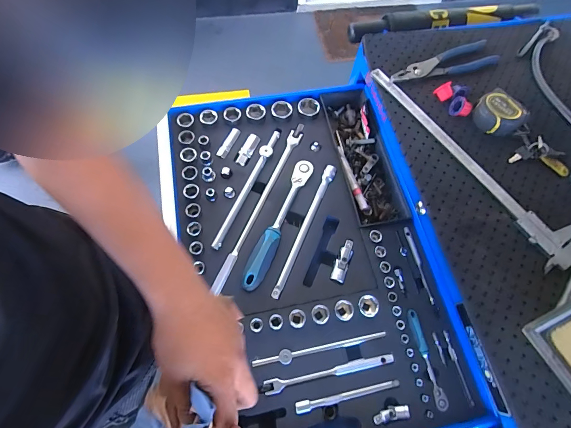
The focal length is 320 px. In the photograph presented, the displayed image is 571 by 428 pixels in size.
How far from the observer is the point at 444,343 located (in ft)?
1.514

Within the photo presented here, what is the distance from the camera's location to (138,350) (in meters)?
0.426

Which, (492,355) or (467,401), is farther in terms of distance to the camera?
(467,401)

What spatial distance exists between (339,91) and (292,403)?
1.786 ft

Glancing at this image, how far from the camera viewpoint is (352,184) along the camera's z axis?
22.15 inches

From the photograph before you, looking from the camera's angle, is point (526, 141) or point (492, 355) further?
point (526, 141)

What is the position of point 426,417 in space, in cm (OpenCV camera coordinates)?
(18.6, 26.9, 41.9)

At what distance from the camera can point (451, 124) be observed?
51.6 centimetres

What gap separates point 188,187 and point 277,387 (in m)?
0.332

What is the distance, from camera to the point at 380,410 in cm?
42.5

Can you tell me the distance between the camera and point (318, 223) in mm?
529

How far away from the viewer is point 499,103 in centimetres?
48.8

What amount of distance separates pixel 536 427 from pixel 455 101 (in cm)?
45.2

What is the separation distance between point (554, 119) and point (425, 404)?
1.620ft

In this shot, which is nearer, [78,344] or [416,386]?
[78,344]

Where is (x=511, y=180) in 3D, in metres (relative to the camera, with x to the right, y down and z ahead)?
(0.342, -0.050, 0.481)

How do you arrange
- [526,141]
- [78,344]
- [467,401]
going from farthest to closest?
[526,141], [467,401], [78,344]

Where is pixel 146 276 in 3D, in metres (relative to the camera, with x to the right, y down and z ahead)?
(-0.130, 0.059, 0.298)

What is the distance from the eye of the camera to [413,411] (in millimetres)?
424

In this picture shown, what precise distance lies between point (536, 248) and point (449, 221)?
116 millimetres

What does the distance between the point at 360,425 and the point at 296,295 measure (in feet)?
0.616

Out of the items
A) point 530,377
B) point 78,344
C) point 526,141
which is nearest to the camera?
point 78,344

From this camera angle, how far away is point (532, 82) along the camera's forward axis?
0.557 meters
